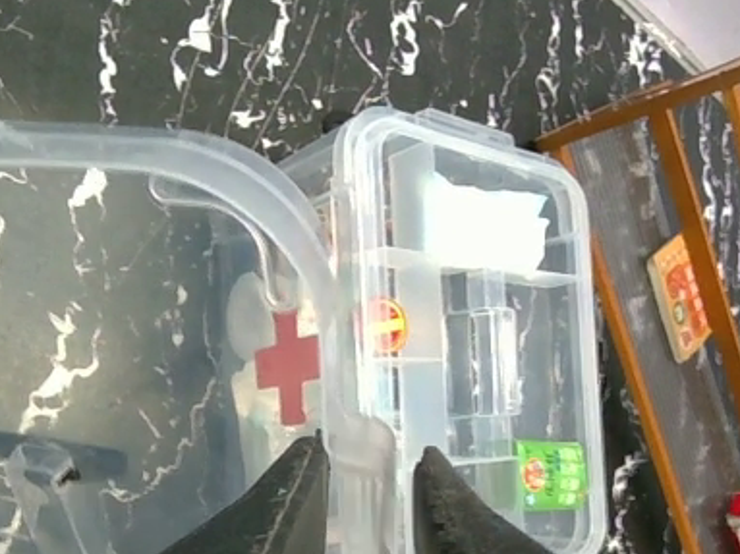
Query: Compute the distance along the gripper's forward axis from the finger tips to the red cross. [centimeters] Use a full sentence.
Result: Along the tool axis, the red cross sits beyond the tool tip by 14.2 cm.
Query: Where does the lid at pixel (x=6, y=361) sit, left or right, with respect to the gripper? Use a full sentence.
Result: Compared with the jaws, the lid at pixel (x=6, y=361) is off to the left.
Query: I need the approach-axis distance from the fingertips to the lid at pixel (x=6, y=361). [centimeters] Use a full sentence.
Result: The along-axis distance from the fingertips to the lid at pixel (x=6, y=361) works out to 12.7 cm.
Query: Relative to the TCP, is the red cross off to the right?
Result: Nope
